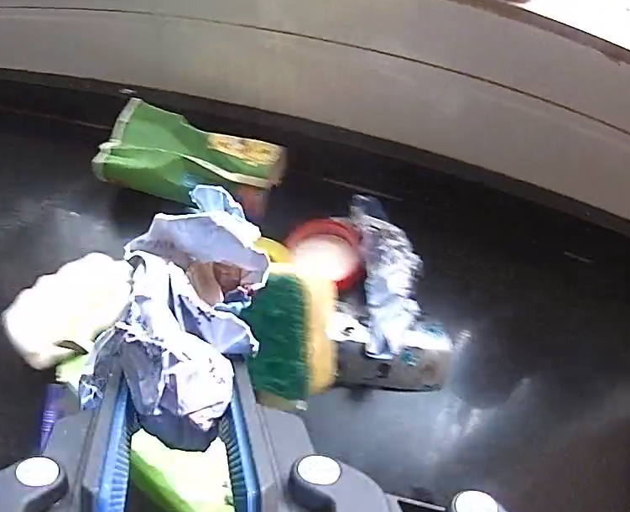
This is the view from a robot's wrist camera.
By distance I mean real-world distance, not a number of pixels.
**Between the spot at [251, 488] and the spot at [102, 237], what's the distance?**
32.0 cm

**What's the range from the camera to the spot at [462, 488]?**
27.5 cm

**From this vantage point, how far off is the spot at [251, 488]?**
7.5 cm

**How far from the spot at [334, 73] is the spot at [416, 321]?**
18.2 cm

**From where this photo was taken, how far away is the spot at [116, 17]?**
35.7 cm

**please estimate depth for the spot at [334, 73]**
35.9 cm

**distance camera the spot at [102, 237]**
35.5 cm

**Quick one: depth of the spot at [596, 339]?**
34.8 cm

